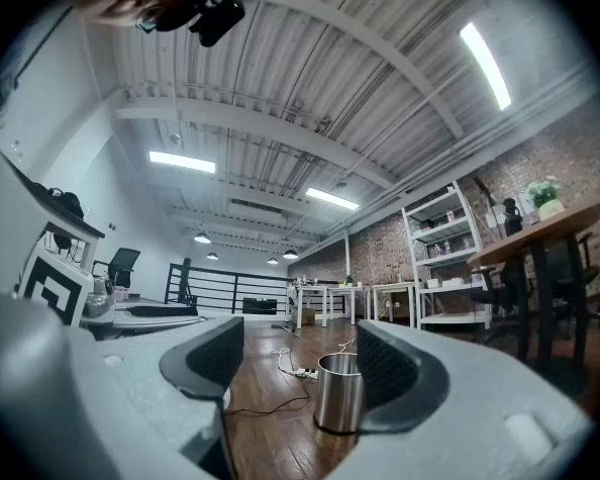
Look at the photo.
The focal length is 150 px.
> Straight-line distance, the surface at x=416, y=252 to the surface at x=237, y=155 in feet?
approx. 12.7 ft
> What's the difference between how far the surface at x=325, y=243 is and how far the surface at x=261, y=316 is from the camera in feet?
approx. 8.7 ft
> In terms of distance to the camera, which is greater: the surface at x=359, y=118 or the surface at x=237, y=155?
the surface at x=237, y=155
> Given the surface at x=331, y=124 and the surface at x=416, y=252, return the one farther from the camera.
the surface at x=416, y=252
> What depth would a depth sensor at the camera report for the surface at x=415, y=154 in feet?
approx. 7.5 ft
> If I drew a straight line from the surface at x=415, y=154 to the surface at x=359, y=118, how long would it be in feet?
approx. 4.5 ft
